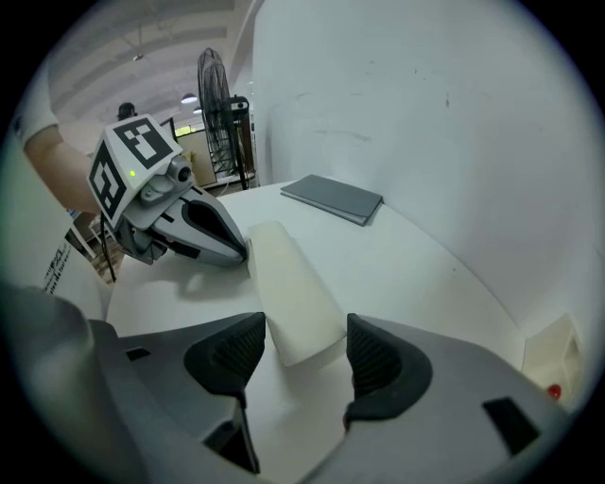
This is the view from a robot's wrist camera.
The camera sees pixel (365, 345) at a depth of 6cm.
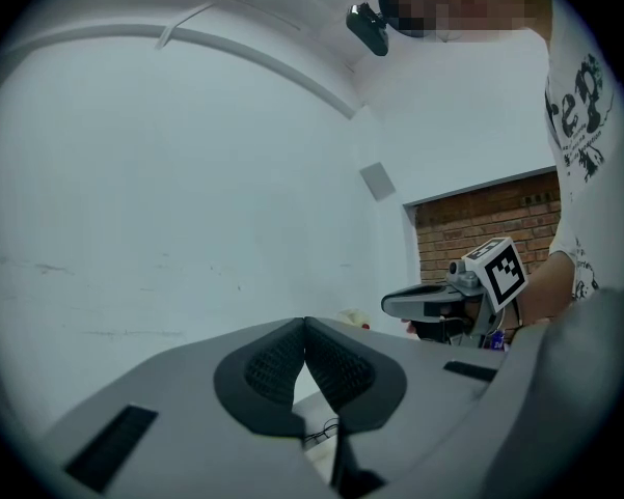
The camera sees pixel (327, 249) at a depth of 67cm.
